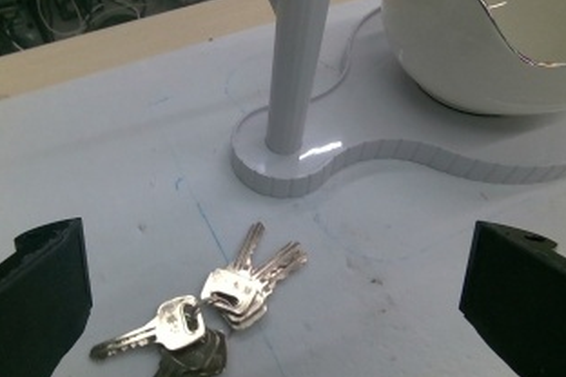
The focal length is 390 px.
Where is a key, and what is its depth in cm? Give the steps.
Position in the image: (175, 328)
Opposite edges: (102, 360), (200, 311)
Size in the image = √((200 − 102)² + (360 − 311)²) = 110 px
Real size ≈ 4.6 cm
Distance = focal length × real size ÷ size in the image = 390 × 4.6 ÷ 110 = 16.3 cm
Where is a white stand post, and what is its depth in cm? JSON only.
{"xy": [302, 46], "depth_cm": 16.2}
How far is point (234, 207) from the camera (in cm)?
21.0
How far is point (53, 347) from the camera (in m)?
0.074
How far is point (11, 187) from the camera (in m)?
0.219
